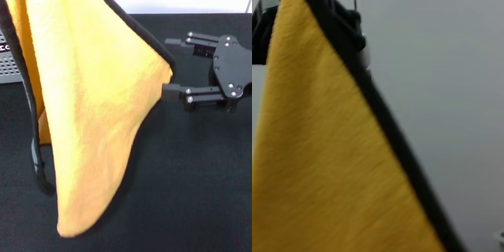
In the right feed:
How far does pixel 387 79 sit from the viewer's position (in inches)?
28.91

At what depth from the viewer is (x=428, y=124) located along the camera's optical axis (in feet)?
2.419

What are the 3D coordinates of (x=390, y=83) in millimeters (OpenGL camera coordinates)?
(20, 68, -735)

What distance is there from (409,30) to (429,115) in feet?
0.463

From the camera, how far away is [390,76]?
2.412 feet

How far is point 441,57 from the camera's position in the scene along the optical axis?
0.744 meters

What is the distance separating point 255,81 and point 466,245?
1.375 ft

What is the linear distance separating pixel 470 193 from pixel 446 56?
8.73 inches

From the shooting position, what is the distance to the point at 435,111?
0.739 meters

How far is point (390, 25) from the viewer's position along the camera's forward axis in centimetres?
73.9

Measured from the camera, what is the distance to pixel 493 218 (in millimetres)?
740

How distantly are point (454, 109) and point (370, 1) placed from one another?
0.714 ft

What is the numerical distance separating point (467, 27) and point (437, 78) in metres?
0.097

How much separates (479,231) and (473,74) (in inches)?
9.81

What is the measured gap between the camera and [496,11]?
75.6cm

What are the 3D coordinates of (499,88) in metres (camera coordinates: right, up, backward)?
(0.195, 0.060, -0.751)

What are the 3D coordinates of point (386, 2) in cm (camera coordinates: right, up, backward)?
(1.4, 19.8, -74.0)

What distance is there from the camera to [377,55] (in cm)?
73.5
